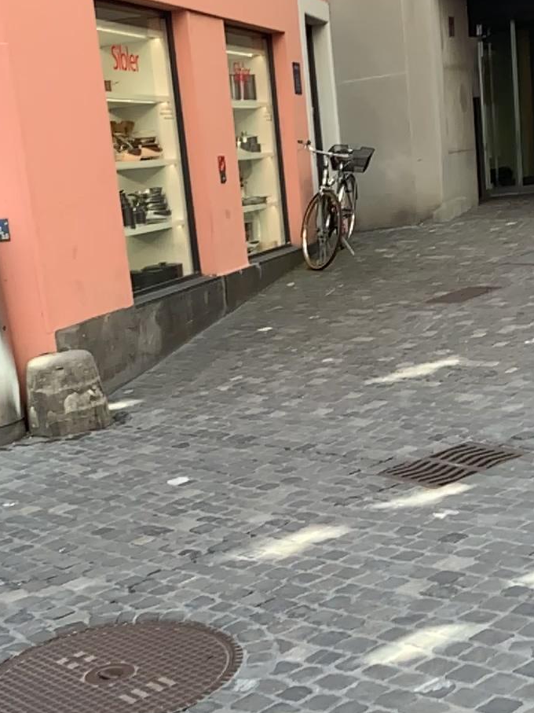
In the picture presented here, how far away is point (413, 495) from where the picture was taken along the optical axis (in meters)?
4.75

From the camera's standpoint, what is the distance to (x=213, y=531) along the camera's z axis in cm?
469

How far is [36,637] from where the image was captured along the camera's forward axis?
12.5 feet

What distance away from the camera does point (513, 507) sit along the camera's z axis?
174 inches

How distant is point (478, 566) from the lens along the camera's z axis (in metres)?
3.89

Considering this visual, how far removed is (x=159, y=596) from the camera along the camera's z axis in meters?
4.04

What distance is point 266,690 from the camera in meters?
3.19
